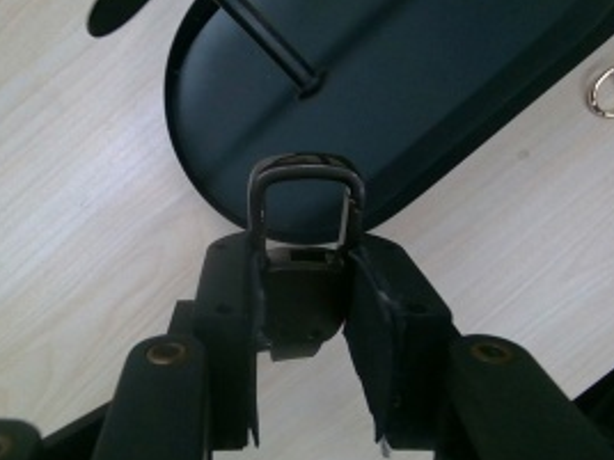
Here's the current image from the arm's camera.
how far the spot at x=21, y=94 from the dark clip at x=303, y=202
Approximately 0.170 meters.

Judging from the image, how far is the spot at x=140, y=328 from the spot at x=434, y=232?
Approximately 0.187 meters.

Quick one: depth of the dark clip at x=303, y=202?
Approximately 0.293 meters.

